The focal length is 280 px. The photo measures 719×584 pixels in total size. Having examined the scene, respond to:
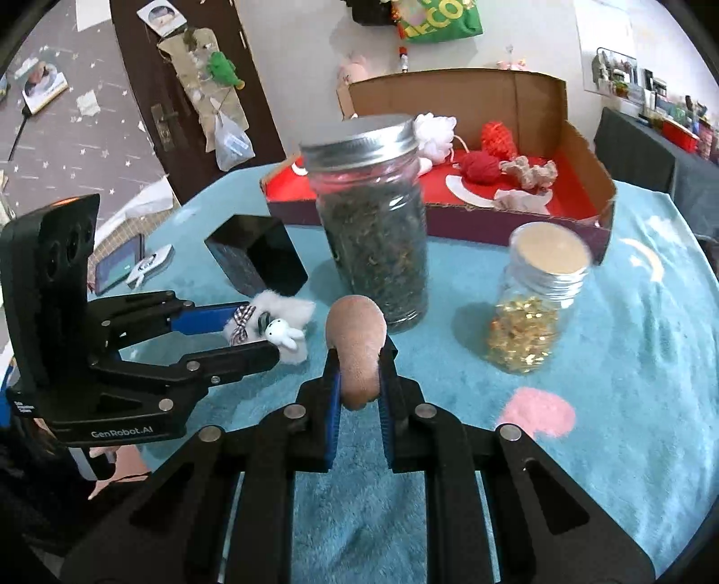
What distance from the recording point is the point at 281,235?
0.205 metres

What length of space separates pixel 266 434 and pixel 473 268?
19.2cm

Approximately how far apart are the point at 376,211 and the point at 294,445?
10.0cm

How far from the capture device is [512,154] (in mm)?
292

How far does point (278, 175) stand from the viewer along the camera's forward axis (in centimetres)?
31.4

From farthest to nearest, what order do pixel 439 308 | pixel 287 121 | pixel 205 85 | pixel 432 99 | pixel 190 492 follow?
pixel 287 121, pixel 205 85, pixel 432 99, pixel 439 308, pixel 190 492

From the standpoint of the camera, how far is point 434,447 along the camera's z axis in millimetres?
63

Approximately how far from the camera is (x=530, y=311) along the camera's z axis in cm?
10.8

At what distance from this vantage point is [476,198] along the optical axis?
27.4 cm

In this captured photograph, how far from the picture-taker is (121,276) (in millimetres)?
376

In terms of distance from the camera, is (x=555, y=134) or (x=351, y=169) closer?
(x=351, y=169)

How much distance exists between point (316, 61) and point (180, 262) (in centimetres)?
140.5

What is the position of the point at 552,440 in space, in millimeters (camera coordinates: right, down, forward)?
(103, 81, 102)

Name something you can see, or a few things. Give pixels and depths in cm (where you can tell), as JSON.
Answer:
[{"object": "cardboard box", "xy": [584, 153]}, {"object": "small jar", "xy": [535, 301], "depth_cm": 10.3}]

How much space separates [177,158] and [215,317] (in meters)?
1.357

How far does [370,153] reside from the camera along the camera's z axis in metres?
0.103

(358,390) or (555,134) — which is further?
(555,134)

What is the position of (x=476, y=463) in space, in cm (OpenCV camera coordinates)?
(3.4, 5.1, 6.2)
